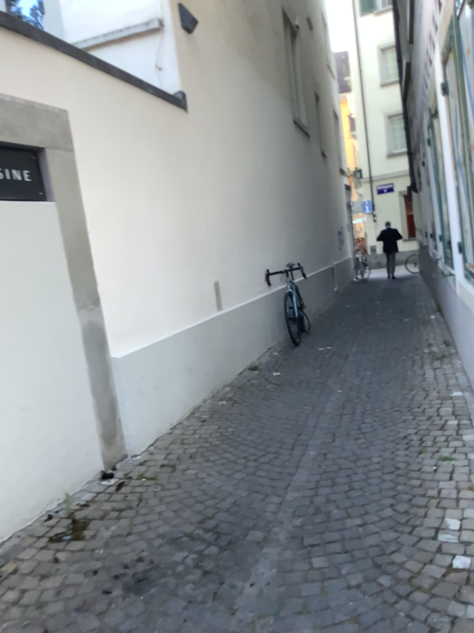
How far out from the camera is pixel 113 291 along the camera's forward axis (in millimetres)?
3354

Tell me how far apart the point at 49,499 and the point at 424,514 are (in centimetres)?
182

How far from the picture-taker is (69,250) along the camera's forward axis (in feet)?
9.77

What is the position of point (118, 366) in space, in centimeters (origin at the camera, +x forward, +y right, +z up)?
(330, -74, -36)

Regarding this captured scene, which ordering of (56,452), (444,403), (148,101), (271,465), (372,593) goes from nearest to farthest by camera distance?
(372,593), (56,452), (271,465), (444,403), (148,101)

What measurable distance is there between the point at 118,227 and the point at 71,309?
75 centimetres

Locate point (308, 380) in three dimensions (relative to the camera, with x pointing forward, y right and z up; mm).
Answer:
(4777, 665, -650)

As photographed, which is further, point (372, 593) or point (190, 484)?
point (190, 484)

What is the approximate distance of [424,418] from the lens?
11.0 feet

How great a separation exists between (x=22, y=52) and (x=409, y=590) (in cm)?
306

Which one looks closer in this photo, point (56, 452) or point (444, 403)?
point (56, 452)

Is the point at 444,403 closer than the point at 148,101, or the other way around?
the point at 444,403

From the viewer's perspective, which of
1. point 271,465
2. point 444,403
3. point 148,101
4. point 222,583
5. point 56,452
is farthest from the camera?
point 148,101

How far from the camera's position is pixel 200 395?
14.5 feet

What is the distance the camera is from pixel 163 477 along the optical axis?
296 centimetres

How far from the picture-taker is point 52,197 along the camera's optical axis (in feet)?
9.47

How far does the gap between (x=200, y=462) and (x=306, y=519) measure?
933 mm

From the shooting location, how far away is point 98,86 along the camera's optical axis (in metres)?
3.38

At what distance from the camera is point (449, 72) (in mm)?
3121

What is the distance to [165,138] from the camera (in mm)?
4262

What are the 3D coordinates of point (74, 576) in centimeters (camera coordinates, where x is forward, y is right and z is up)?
(210, -65, -107)

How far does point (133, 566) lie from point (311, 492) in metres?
0.95

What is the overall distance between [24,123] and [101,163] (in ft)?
2.15
